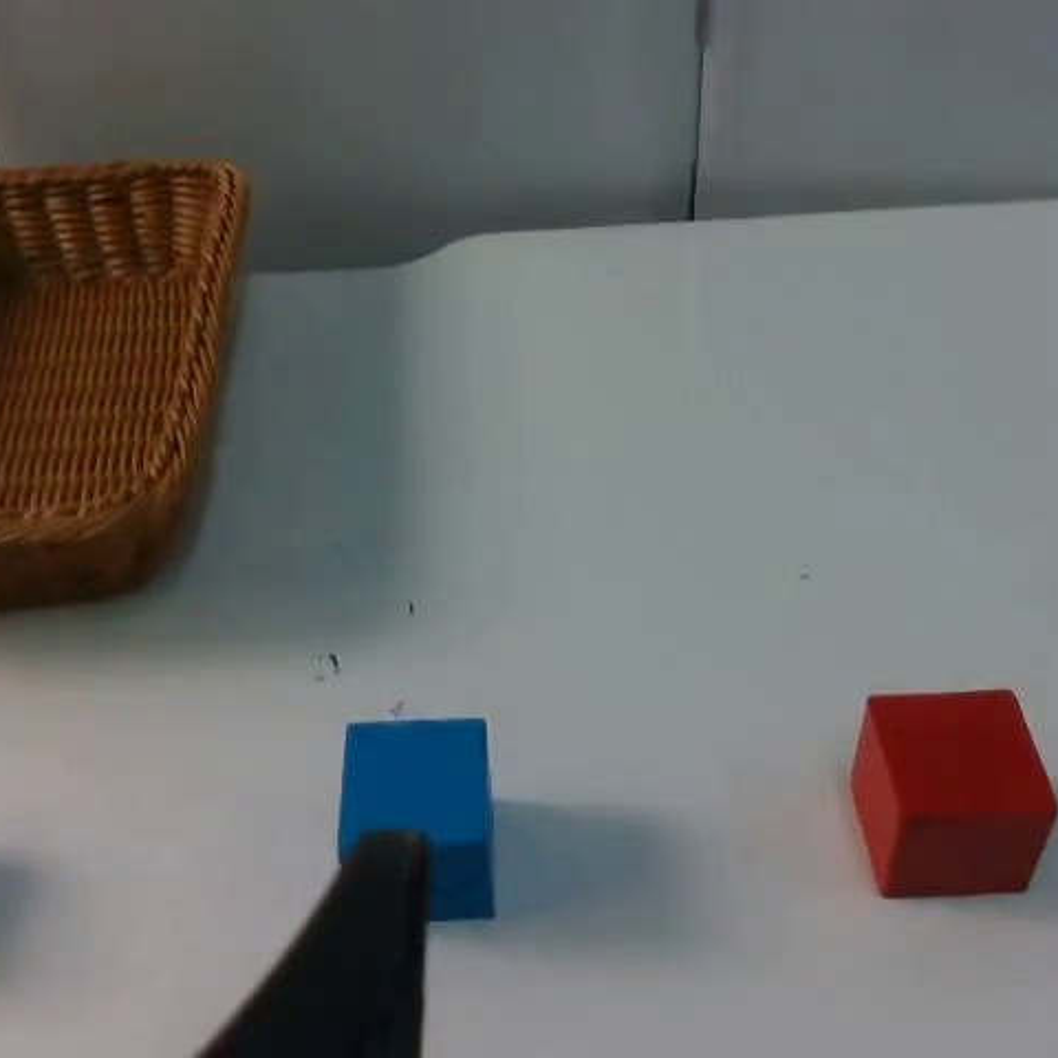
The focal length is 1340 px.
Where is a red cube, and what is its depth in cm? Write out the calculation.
Position in the image: (955, 792)
Edge pixels: (950, 694), (958, 896)
Apparent size = √((958 - 950)² + (896 - 694)²) = 202 px
True size ≈ 6.8 cm
Distance = focal length · true size / apparent size = 1340 · 6.8 / 202 = 45.1 cm
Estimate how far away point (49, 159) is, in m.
0.788
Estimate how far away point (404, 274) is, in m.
0.755
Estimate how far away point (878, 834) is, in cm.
45.3
